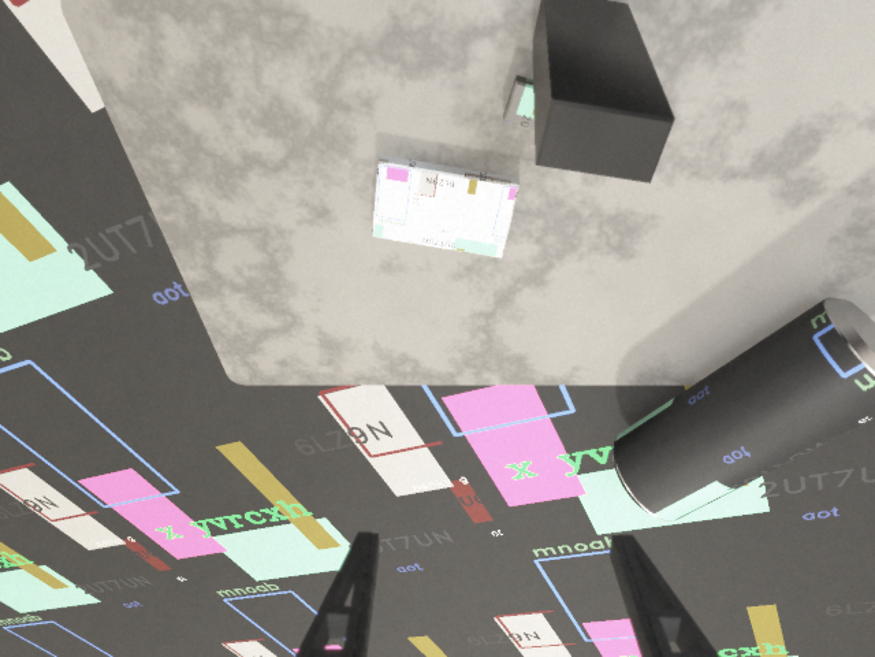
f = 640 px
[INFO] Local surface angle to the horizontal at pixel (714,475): 13°
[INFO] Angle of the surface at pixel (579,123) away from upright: 90°
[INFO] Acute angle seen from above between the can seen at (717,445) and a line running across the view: 55°
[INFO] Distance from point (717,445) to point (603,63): 8 inches
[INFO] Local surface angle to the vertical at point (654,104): 0°
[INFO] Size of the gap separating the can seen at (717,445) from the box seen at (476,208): 5 inches
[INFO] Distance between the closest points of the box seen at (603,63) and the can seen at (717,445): 6 inches
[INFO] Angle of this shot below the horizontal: 48°
